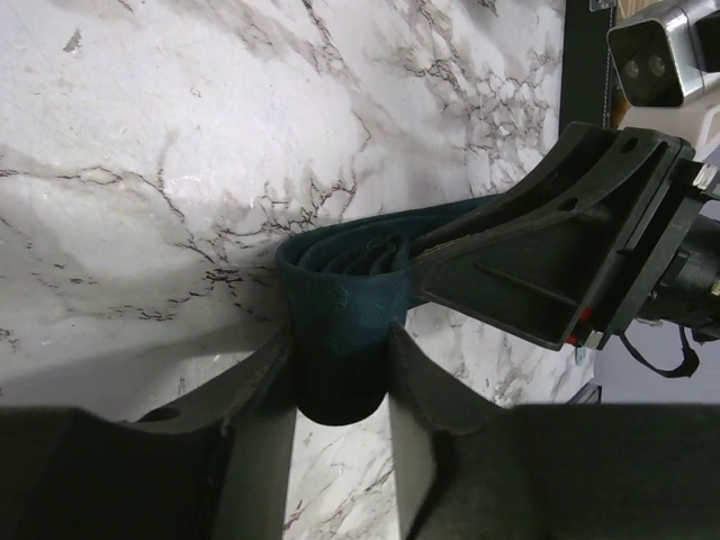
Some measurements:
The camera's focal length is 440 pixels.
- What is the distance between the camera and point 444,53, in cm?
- 26.6 cm
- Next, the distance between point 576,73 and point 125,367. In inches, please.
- 20.2 in
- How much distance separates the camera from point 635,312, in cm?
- 19.4 cm
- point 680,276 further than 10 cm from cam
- yes
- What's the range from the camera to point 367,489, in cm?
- 23.6 cm
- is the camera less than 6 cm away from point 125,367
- no
